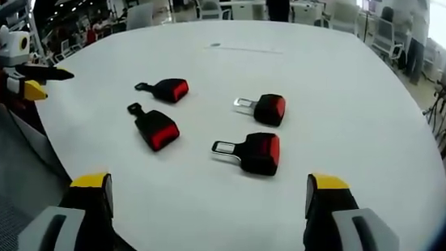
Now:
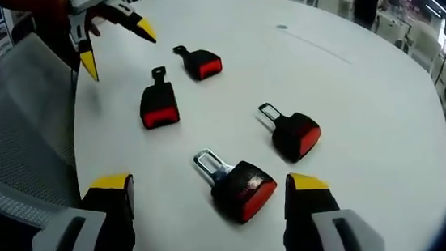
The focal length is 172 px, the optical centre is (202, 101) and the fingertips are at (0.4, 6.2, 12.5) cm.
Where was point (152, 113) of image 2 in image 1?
[157, 135]
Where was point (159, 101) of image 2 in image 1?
[157, 125]
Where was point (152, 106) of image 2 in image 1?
[154, 129]
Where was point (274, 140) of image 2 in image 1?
[256, 118]
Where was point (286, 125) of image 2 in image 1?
[260, 104]
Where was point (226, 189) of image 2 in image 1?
[250, 150]
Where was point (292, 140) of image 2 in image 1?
[268, 112]
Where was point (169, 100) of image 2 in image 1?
[166, 121]
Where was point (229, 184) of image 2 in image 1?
[250, 147]
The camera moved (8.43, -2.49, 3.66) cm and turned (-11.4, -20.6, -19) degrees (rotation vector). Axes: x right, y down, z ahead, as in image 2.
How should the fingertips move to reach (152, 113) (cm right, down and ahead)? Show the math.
In image 1: (157, 135)
Lens distortion: small
Without the rotation = (157, 135) rotated by (11.4, 20.6, 19) degrees = (217, 94)
Parallax in x = 217 - 152 = 65 px
Pixels from centre = 217 - 202 = 15 px
Depth = (focal length * move right - pixels from centre * move ahead) / parallax = (172 * 8.43 - 15 * 3.66) / 65 = (1449.96 - 54.9) / 65 = 1395.06 / 65 = 21.5 cm
Right of the camera = (x - centre x) * depth / focal length = (152 - 202) * 21.5 / 172 = -6.2 cm
Down from the camera = (y - centre y) * depth / focal length = (113 - 101) * 21.5 / 172 = 1.5 cm
From the fingertips = (right, down, depth) - fingertips = (-6.2, 1.5, 21.5) - (0.4, 6.2, 12.5) = (-6.6, -4.7, 9.0) cm
Is that point where the fingertips would close? no
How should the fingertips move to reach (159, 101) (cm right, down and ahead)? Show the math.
In image 1: (157, 125)
Lens distortion: small
Without the rotation = (157, 125) rotated by (11.4, 20.6, 19) degrees = (219, 85)
Parallax in x = 219 - 159 = 60 px
Pixels from centre = 219 - 202 = 17 px
Depth = (focal length * move right - pixels from centre * move ahead) / parallax = (172 * 8.43 - 17 * 3.66) / 60 = (1449.96 - 62.22) / 60 = 1387.74 / 60 = 23.1 cm
Right of the camera: about -6.0 cm
Down from the camera: about 0.0 cm
From the fingertips = (right, down, depth) - fingertips = (-6.0, 0.0, 23.1) - (0.4, 6.2, 12.5) = (-6.4, -6.2, 10.6) cm
Is that point where the fingertips would close? no
